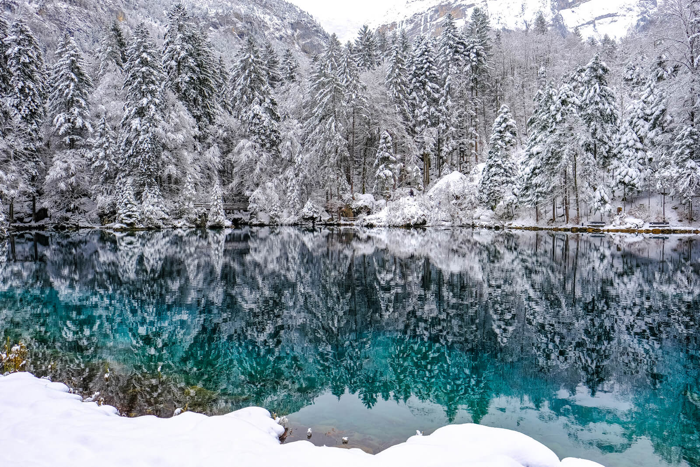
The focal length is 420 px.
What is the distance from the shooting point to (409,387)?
7.25m

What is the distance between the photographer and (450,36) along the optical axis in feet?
165

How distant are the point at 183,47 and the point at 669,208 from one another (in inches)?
1926

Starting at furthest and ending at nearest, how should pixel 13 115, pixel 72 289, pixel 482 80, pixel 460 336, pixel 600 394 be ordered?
pixel 482 80 > pixel 13 115 > pixel 72 289 > pixel 460 336 > pixel 600 394

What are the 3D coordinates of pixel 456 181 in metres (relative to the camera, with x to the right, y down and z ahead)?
(11.04, -5.37, 43.38)

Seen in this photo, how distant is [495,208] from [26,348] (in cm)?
4064

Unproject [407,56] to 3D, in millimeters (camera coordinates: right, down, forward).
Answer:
(7051, -21882, 51500)

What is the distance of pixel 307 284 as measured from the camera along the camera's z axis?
1554cm

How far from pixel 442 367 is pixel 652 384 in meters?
3.49

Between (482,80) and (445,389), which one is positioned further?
(482,80)

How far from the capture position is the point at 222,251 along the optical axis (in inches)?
979

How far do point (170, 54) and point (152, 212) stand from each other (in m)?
17.5

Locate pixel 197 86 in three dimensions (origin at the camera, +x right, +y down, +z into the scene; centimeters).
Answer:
(-1654, -1600, 4525)

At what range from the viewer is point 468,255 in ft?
72.9

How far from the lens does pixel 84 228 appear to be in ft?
140

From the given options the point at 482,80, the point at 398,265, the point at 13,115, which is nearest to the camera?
the point at 398,265

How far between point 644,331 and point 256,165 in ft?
131

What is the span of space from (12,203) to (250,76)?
26.9 meters

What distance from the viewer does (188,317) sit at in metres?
11.5

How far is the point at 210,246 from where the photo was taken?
27.2 metres

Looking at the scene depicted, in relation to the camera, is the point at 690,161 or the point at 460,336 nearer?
the point at 460,336

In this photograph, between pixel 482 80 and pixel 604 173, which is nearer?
pixel 604 173

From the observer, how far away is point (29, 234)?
1455 inches
